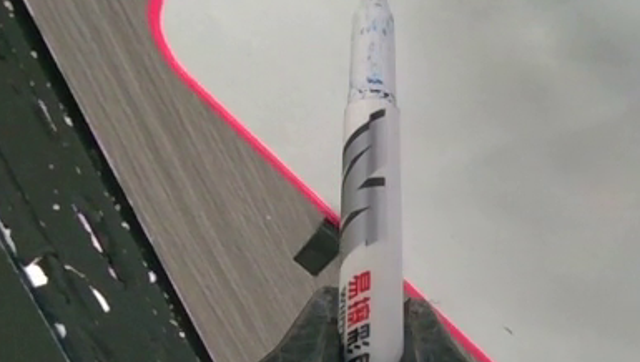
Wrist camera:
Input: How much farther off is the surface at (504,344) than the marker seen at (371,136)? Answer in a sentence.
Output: The surface at (504,344) sits deeper in the scene than the marker seen at (371,136), by 6.4 inches.
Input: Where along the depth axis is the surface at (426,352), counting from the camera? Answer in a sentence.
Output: The surface at (426,352) appears at a camera distance of 4.2 inches.
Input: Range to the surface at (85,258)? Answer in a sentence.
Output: From the viewpoint of this photo, the surface at (85,258) is 13.9 inches away.
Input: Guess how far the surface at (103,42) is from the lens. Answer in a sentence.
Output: The surface at (103,42) appears at a camera distance of 13.2 inches.
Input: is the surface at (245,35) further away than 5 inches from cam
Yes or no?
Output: yes
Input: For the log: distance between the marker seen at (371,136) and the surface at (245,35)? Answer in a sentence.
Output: The segment joining the marker seen at (371,136) and the surface at (245,35) has a length of 5.8 inches.
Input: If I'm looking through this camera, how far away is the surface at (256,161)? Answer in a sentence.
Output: Looking through the camera, the surface at (256,161) is about 13.0 inches away.
